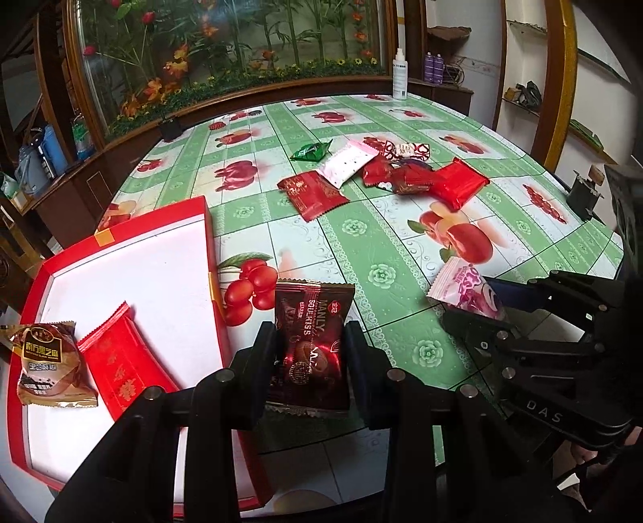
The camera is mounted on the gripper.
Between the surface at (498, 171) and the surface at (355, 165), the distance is 0.251 metres.
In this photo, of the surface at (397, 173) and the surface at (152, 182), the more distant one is the surface at (152, 182).
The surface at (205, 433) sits 0.050 metres from the camera.
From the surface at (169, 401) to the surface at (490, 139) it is 0.628 metres.
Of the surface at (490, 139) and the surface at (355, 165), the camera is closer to the surface at (355, 165).
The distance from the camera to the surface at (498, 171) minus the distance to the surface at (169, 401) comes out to 0.218 metres.
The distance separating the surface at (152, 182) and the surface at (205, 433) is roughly 0.436 metres.
